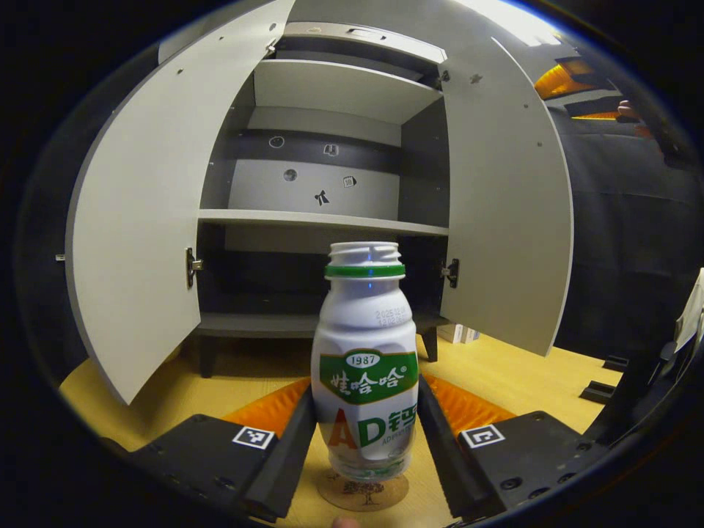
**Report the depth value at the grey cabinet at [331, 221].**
0.366 m

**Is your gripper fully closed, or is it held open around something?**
Held open around a bottle.

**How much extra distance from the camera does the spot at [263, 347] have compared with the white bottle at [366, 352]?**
0.423 m

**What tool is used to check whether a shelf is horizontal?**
A spirit level.

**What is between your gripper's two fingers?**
A white plastic bottle.

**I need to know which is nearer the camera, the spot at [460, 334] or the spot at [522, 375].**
the spot at [522, 375]

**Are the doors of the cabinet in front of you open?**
Yes, they're open.

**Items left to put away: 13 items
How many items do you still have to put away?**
13 items

